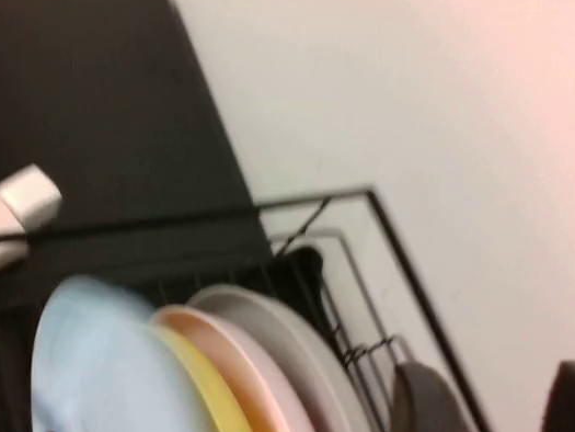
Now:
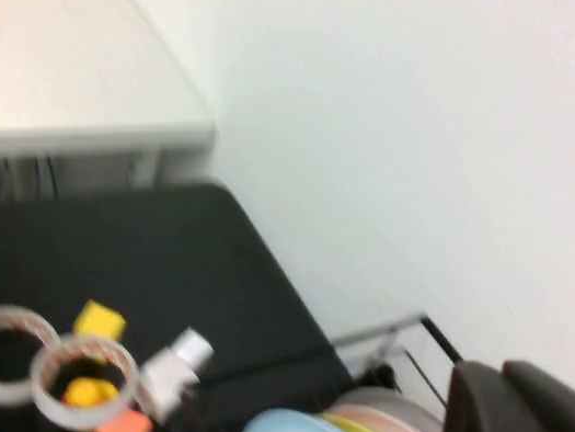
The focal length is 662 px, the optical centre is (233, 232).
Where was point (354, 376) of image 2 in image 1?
[272, 257]
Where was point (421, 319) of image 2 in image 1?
[367, 193]
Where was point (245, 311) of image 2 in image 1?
[138, 152]
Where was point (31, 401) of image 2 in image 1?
out of view
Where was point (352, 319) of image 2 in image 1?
[280, 181]
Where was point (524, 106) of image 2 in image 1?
out of view
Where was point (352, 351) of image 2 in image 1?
[275, 223]
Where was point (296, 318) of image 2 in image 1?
[209, 170]
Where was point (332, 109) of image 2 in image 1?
out of view
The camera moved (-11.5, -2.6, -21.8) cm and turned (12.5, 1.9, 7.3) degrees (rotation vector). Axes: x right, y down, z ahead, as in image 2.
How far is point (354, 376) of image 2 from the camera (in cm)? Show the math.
In image 1: (272, 257)
Lens distortion: small
Corrected for the turn = (272, 257) rotated by (-12.5, -1.9, -7.3) degrees = (263, 401)
Disparity in x = 263 − 354 = -91 px
Pixels from centre = 263 − 233 = 30 px
Depth = (focal length × move right − pixels from centre × move ahead) / disparity = (662 × (-11.5) − 30 × (-21.8)) / (-91) = (-7613 − (-654)) / (-91) = -6959 / (-91) = 76.5 cm
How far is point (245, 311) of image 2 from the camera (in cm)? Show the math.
In image 1: (138, 152)
Lens distortion: small
Corrected for the turn = (138, 152) rotated by (-12.5, -1.9, -7.3) degrees = (115, 311)
Disparity in x = 115 − 245 = -130 px
Pixels from centre = 115 − 233 = -118 px
Depth = (focal length × move right − pixels from centre × move ahead) / disparity = (662 × (-11.5) − (-118) × (-21.8)) / (-130) = (-7613 − 2572.4) / (-130) = -10185.4 / (-130) = 78.3 cm
